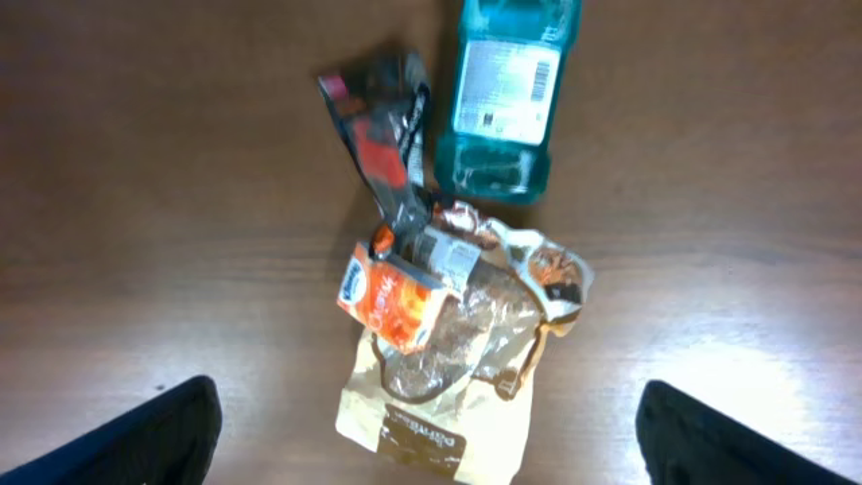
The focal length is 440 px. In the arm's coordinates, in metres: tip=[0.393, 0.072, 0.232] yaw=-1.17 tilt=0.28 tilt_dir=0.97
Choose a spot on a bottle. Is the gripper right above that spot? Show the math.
Bottle: at (516, 33)
Spot straight below the gripper: (477, 231)
Offset right in the image ≈ 0.022 m
Offset up in the image ≈ 0.125 m
Image right, in the arm's axes = (cos(yaw), sin(yaw)) = (cos(-1.17), sin(-1.17)) = (0.390, -0.921)
Image up, in the arm's axes = (-sin(yaw), cos(yaw)) = (0.921, 0.390)
Move = offset right × image right + offset up × image up = 0.022 × (0.390, -0.921) + 0.125 × (0.921, 0.390) = (0.124, 0.028) m
Target = tip + move = (0.393, 0.072) + (0.124, 0.028) = (0.517, 0.100) m
Distance to move = √(0.124² + 0.028²) = 0.127 m
Lined up (within 0.02 m)? 0.127 ≥ 0.02, so no
